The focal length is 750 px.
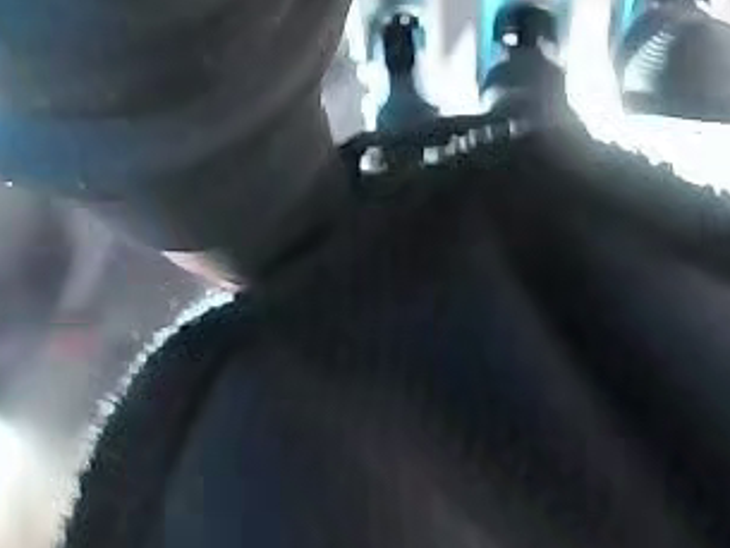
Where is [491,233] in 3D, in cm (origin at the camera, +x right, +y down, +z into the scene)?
(1.4, -0.5, 8.4)

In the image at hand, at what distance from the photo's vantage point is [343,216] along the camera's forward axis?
92 millimetres

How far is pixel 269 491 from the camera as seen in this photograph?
6.8 centimetres

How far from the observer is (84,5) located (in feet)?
0.18

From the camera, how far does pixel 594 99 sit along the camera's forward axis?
0.14 metres

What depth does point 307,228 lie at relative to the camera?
89mm

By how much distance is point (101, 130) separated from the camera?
71 mm

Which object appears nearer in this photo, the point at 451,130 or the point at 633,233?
the point at 633,233

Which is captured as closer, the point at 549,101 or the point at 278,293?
the point at 278,293

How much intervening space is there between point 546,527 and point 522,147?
1.77 inches

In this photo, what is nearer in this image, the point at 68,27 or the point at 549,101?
the point at 68,27

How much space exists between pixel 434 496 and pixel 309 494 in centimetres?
1.1

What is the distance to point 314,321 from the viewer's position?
8.2 cm

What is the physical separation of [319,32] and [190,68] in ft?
0.05

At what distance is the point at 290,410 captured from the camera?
2.86 inches

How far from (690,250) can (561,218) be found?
1.4 centimetres

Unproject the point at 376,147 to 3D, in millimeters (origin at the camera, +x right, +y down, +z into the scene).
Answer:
(2, -21, 122)

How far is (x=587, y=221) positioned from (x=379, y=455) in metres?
0.03

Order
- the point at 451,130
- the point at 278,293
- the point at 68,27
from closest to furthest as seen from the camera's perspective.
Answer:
the point at 68,27 → the point at 278,293 → the point at 451,130

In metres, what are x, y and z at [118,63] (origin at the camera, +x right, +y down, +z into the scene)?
(-0.020, -0.017, 0.062)

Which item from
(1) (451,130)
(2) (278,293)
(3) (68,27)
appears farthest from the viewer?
(1) (451,130)

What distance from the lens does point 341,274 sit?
86mm
